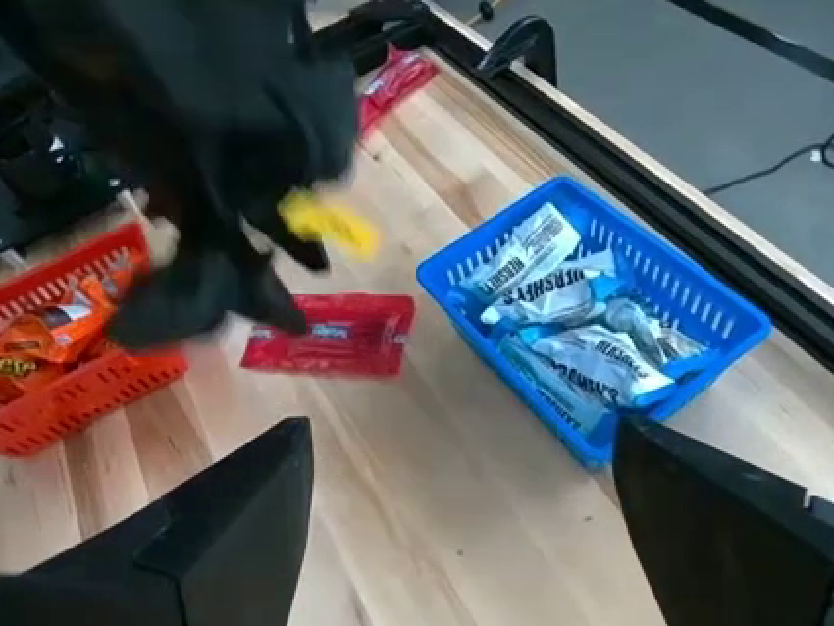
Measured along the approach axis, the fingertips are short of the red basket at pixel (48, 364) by 26.8 cm.
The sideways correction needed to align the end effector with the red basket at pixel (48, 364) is 24.0 cm to the left.
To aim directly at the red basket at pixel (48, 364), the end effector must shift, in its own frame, down.
